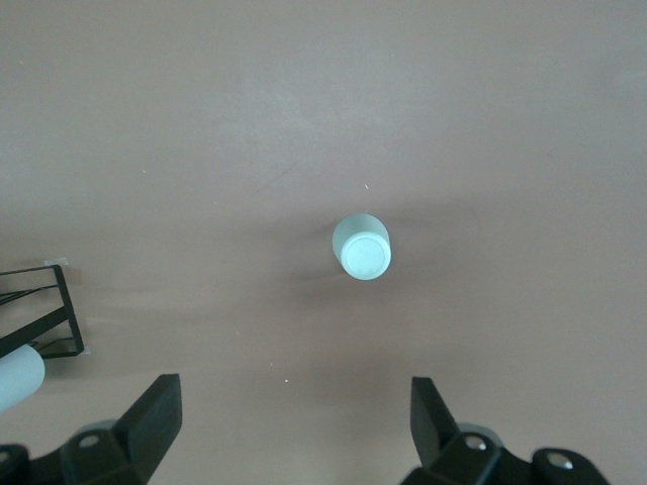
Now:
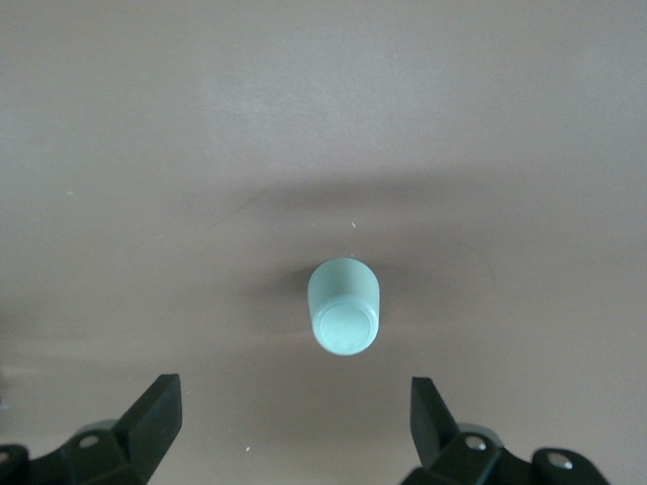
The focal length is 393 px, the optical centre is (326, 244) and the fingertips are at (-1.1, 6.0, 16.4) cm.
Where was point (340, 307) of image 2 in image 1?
[361, 240]
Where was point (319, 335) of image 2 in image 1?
[346, 264]
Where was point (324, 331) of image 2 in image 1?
[349, 261]
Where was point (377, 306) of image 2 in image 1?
[389, 245]
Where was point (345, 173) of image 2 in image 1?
[358, 146]
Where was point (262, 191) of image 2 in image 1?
[295, 162]
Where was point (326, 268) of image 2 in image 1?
[346, 220]
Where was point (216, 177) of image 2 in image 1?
[259, 153]
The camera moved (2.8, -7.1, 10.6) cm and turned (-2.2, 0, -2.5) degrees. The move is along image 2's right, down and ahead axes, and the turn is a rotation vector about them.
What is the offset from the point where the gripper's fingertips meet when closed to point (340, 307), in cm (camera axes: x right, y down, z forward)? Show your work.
Same point in image 1: (361, 240)
Lens distortion: small
Corrected for the turn = (361, 240) rotated by (2.2, 0, 2.5) degrees = (362, 226)
Shift in y = 226 - 307 = -81 px
Pixels from centre = 226 - 244 = -18 px
Depth = (focal length * move down - pixels from centre * move ahead) / shift = (393 * (-7.1) - (-18) * 10.6) / (-81) = (-2790.3 - (-190.8)) / (-81) = -2599.5 / (-81) = 32.1 cm
Right of the camera = (x - centre x) * depth / focal length = (340 - 326) * 32.1 / 393 = 1.1 cm
Down from the camera = (y - centre y) * depth / focal length = (307 - 244) * 32.1 / 393 = 5.1 cm
Offset = (right, down, depth) - fingertips = (1.1, 5.1, 32.1) - (-1.1, 6.0, 16.4) = (2.2, -0.9, 15.7) cm
If I closed now, would that point be between the fingertips? no
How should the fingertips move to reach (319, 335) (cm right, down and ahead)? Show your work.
Same point in image 1: (346, 264)
Lens distortion: small
Corrected for the turn = (346, 264) rotated by (2.2, 0, 2.5) degrees = (345, 250)
Shift in y = 250 - 335 = -85 px
Pixels from centre = 250 - 244 = 6 px
Depth = (focal length * move down - pixels from centre * move ahead) / shift = (393 * (-7.1) - 6 * 10.6) / (-85) = (-2790.3 - 63.6) / (-85) = -2853.9 / (-85) = 33.6 cm
Right of the camera: about -0.5 cm
Down from the camera: about 7.9 cm
Offset = (right, down, depth) - fingertips = (-0.5, 7.9, 33.6) - (-1.1, 6.0, 16.4) = (0.6, 1.9, 17.2) cm
If I closed now, would that point be between the fingertips? no
